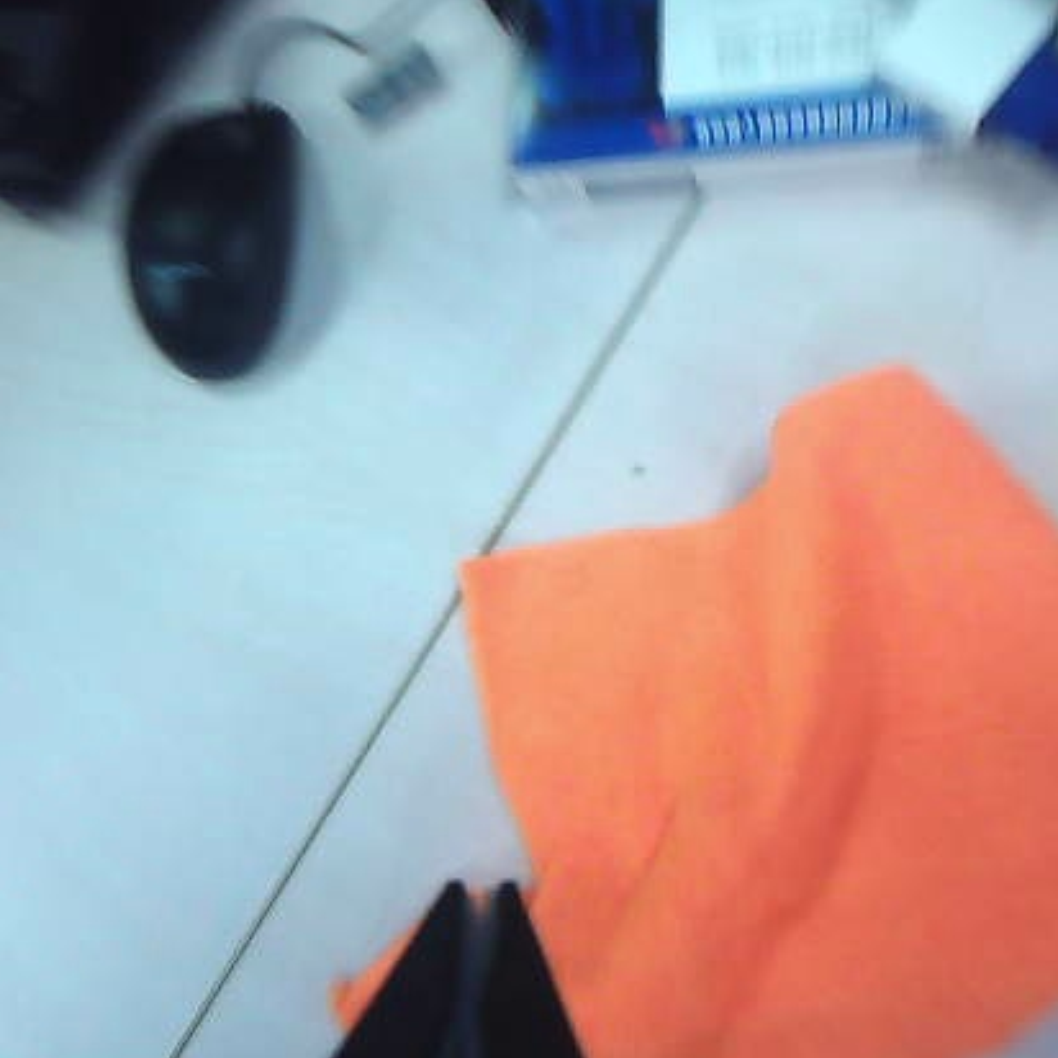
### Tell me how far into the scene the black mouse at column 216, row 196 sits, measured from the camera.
421 mm

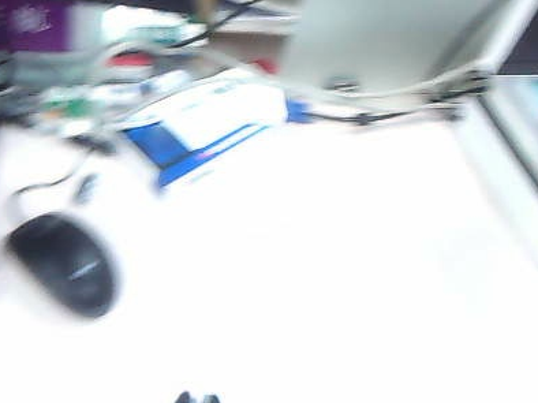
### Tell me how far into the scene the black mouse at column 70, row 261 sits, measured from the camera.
501 mm

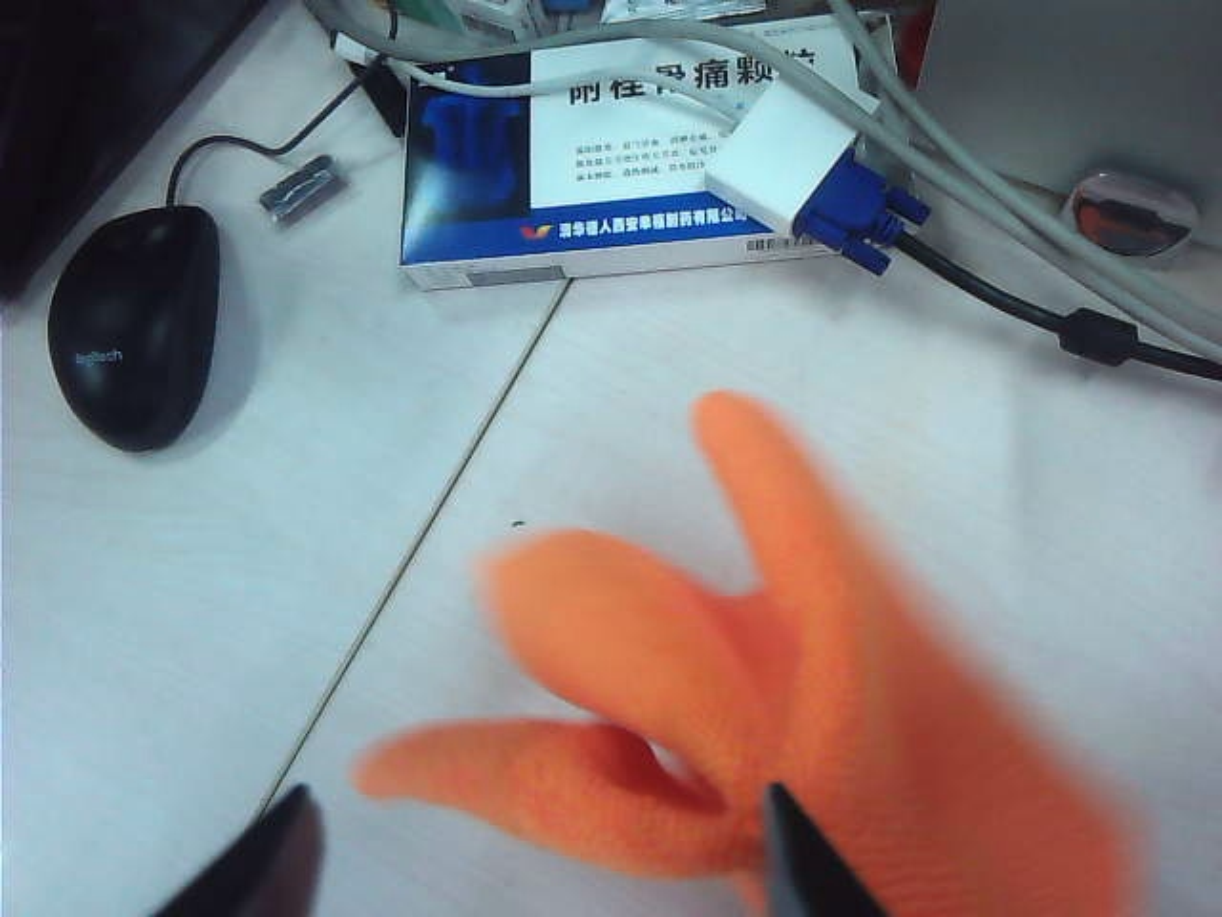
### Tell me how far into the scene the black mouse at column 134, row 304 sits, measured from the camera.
348 mm

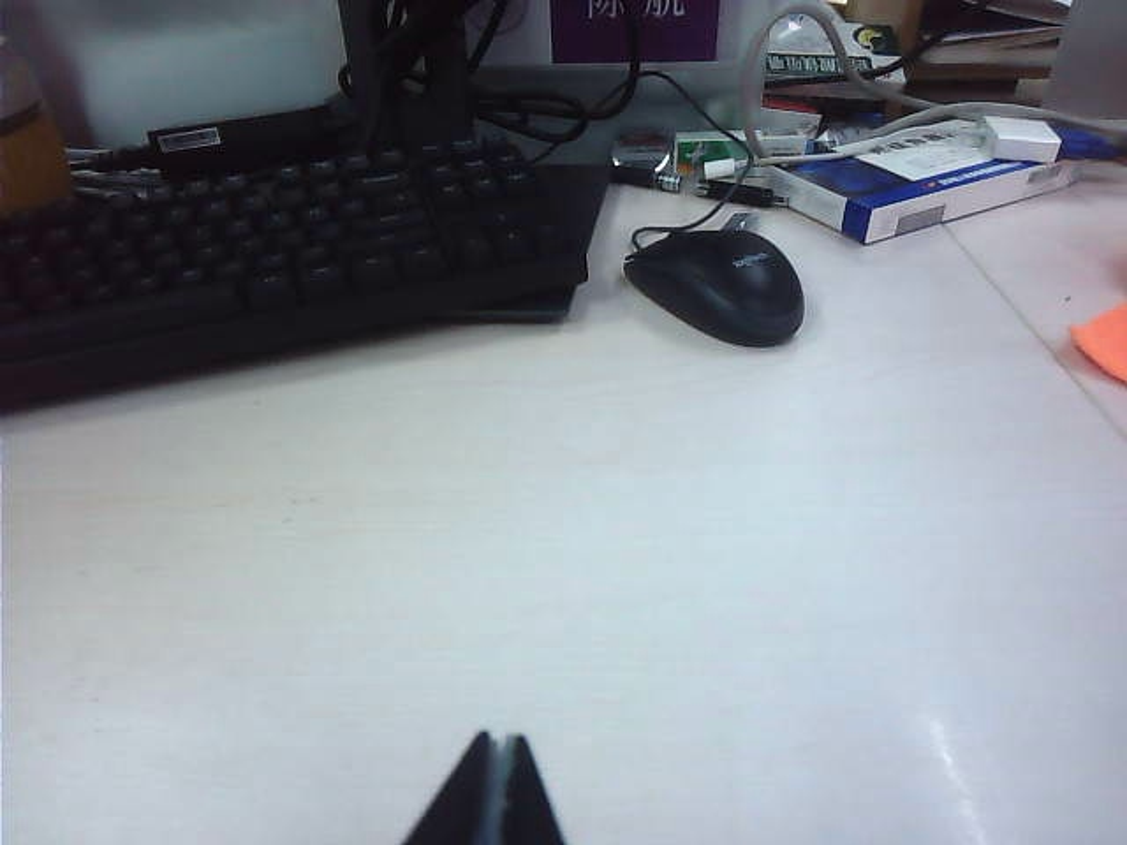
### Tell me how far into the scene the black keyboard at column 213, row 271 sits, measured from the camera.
383 mm

